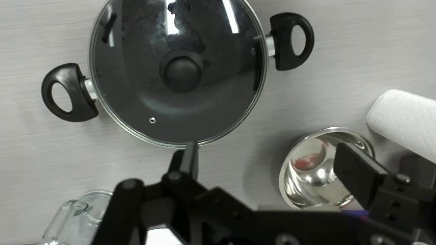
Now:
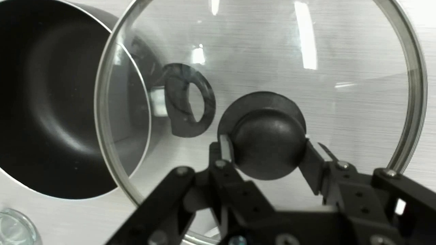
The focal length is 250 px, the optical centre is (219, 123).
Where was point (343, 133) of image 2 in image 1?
[376, 56]
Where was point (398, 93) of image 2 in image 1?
[408, 19]
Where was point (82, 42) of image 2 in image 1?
hidden
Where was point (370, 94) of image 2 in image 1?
[391, 23]
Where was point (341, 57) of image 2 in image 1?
out of view
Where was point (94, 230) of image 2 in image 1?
hidden
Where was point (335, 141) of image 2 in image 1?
[370, 63]
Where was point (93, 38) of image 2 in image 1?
hidden
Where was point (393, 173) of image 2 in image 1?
on the gripper
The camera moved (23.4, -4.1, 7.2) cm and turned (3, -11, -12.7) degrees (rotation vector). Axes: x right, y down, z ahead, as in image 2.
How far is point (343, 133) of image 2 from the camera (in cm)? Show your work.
In image 1: (376, 56)
Lens distortion: small
Without the rotation = (376, 56) rotated by (-3, 11, 12.7) degrees = (463, 107)
Disparity in x = 463 − 343 = 120 px
Pixels from centre = 463 − 219 = 244 px
Depth = (focal length × move right − pixels from centre × move ahead) / disparity = (250 × 23.4 − 244 × 7.2) / 120 = (5850 − 1756.8) / 120 = 4093.2 / 120 = 34.1 cm
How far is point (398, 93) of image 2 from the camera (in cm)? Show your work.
In image 1: (408, 19)
Lens distortion: small
Without the rotation = (408, 19) rotated by (-3, 11, 12.7) degrees = (515, 72)
Disparity in x = 515 − 398 = 117 px
Pixels from centre = 515 − 219 = 296 px
Depth = (focal length × move right − pixels from centre × move ahead) / disparity = (250 × 23.4 − 296 × 7.2) / 117 = (5850 − 2131.2) / 117 = 3718.8 / 117 = 31.8 cm
